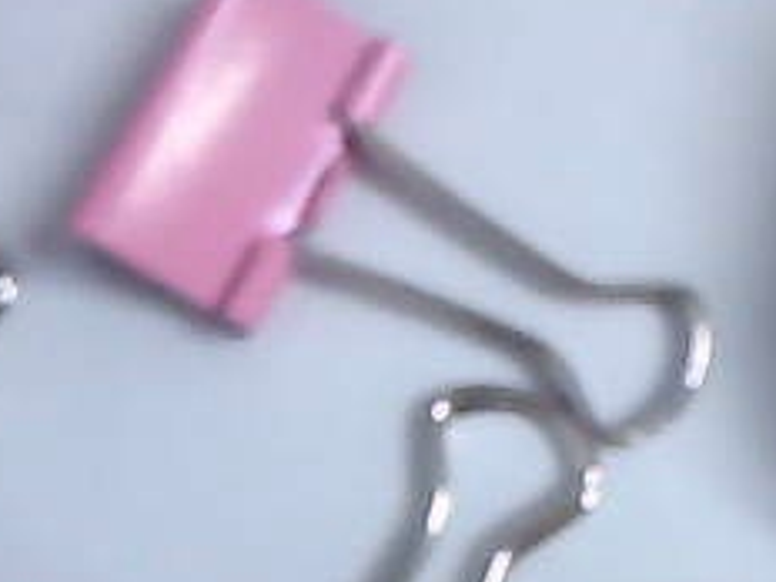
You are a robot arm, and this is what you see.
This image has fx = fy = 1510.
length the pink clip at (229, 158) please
2.5cm
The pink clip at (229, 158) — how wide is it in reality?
1.5cm
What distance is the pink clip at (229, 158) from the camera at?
11.6cm
